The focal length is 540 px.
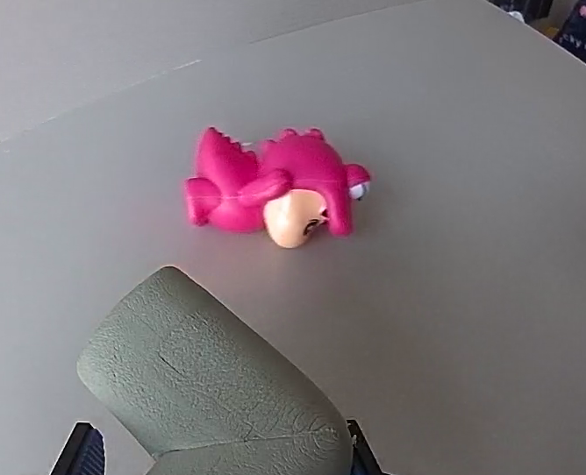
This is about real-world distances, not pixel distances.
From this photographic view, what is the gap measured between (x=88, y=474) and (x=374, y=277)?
0.139 meters

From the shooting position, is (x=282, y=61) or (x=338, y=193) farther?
(x=282, y=61)

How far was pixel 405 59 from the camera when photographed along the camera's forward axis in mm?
334

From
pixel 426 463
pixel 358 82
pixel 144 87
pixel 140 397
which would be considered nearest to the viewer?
pixel 140 397

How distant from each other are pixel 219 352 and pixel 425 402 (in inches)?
3.99

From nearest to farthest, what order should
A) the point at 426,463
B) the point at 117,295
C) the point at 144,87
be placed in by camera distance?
1. the point at 426,463
2. the point at 117,295
3. the point at 144,87

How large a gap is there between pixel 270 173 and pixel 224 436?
105 millimetres

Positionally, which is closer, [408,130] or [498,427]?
[498,427]

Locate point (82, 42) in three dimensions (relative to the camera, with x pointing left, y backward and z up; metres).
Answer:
(0.095, -0.232, 0.095)

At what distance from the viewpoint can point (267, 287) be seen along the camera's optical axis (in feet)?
0.646

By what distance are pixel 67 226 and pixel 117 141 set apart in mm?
55

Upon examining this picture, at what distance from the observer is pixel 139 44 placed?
0.843 ft

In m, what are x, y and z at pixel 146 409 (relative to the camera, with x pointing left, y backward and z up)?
(0.028, -0.097, -0.033)

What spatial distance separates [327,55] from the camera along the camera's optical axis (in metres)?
0.318

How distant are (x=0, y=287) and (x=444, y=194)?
0.196 metres

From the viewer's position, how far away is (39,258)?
7.42 inches

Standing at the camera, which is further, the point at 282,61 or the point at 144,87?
the point at 282,61

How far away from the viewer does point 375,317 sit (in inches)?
7.73

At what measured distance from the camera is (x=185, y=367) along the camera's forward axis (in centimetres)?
10.0

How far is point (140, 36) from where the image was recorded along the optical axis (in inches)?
10.00

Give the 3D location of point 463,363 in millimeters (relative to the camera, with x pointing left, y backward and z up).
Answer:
(-64, -190, -44)

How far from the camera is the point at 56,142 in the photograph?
0.760 feet

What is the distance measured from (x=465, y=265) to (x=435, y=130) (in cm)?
9.4
